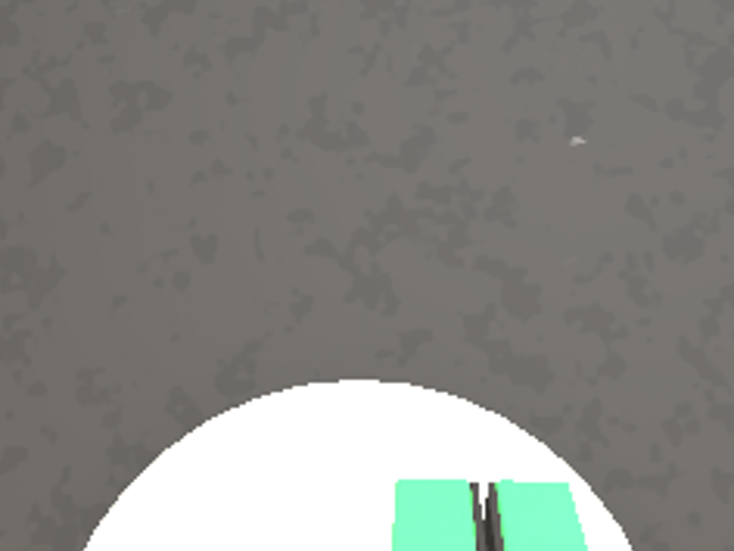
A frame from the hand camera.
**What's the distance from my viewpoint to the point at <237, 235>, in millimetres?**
187 mm

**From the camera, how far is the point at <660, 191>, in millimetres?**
185 mm

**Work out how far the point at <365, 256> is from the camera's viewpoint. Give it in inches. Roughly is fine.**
7 in

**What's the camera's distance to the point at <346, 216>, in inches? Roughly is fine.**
7 in

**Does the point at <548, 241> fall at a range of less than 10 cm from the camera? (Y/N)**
N

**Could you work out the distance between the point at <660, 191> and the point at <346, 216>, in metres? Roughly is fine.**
0.05 m

